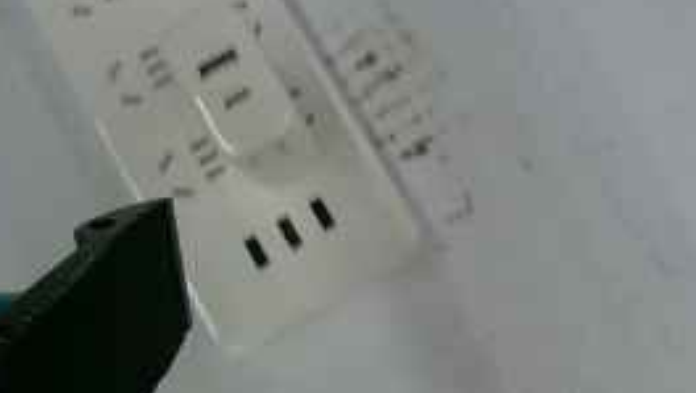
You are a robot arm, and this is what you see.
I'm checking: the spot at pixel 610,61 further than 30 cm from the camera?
No.
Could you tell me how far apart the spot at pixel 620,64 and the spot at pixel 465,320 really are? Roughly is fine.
13 cm.
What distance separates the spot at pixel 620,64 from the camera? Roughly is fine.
25 cm.
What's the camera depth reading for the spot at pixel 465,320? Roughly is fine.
23 cm.
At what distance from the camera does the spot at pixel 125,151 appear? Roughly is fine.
22 cm.
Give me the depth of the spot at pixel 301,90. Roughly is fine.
23 cm.
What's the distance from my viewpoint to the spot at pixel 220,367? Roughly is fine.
24 cm.
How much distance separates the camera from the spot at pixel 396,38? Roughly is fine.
26 cm.
